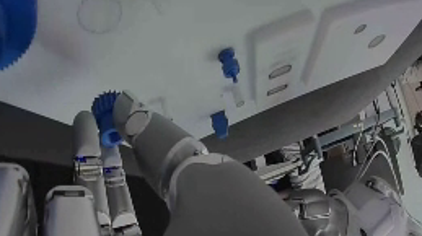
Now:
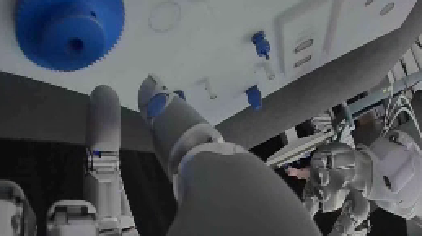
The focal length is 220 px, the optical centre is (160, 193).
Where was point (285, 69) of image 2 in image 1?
[257, 96]
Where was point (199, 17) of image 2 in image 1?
[147, 18]
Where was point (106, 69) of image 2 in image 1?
[31, 76]
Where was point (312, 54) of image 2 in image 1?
[288, 83]
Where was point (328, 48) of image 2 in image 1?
[307, 77]
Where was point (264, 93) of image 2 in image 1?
[232, 120]
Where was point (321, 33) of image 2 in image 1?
[301, 59]
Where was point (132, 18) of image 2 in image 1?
[56, 13]
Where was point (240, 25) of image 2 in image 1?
[203, 37]
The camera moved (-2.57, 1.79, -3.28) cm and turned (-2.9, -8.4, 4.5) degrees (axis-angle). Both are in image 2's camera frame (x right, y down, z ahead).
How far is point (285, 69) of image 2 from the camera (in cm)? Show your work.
In image 1: (257, 96)
Lens distortion: too large to triangulate
Depth by eye ≈ 23.0 cm
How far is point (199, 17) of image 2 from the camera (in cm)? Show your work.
In image 1: (147, 18)
Lens distortion: too large to triangulate
Depth by eye ≈ 13.8 cm
